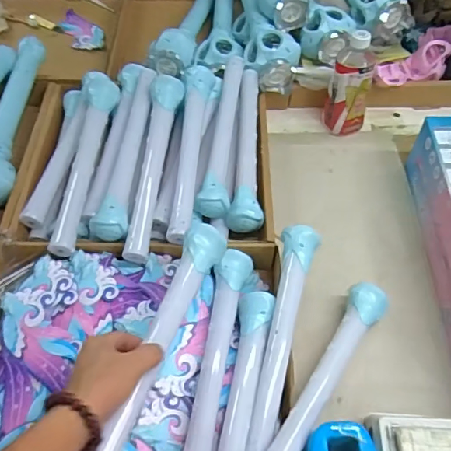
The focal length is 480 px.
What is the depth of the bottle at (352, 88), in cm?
82.4
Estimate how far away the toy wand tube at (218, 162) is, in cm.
77.7
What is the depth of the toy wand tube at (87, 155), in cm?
73.3
